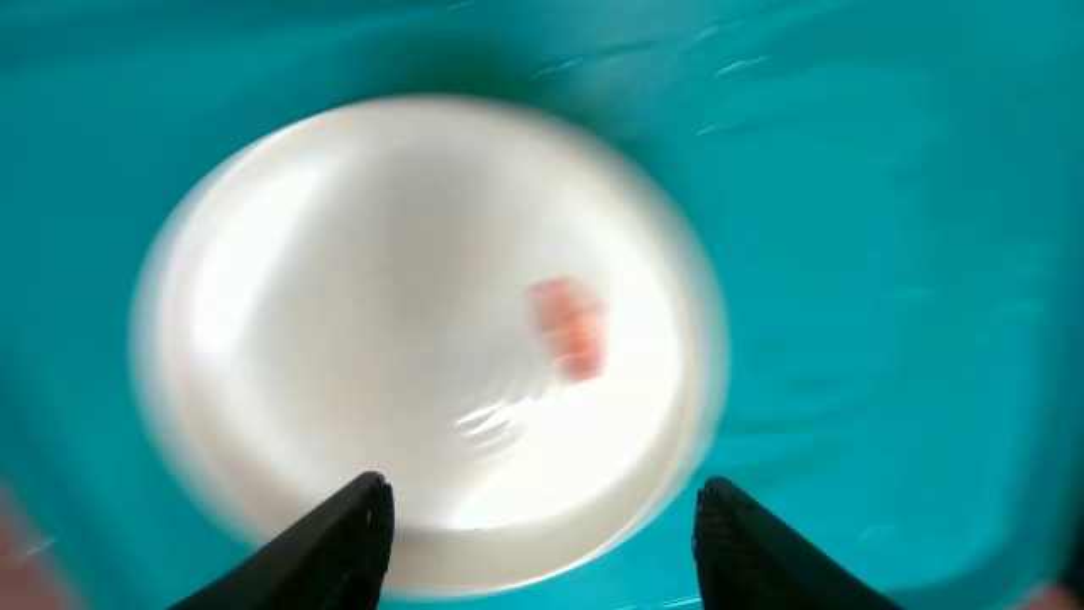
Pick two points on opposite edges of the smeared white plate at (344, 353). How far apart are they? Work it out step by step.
True span ≈ 21.5 cm
Edges: (156, 244), (710, 436)
Span in the image = sqrt((710 - 156)^2 + (436 - 244)^2) = 586 px
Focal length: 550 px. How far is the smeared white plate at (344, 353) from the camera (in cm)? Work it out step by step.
Depth = focal length * true span / span in the image = 550 * 21.5 / 586 = 20.2 cm
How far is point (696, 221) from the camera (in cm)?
18.9
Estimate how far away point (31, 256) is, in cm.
18.4
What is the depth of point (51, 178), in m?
0.175
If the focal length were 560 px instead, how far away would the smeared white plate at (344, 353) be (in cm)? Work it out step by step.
Depth = focal length * true span / span in the image = 560 * 21.5 / 586 = 20.5 cm
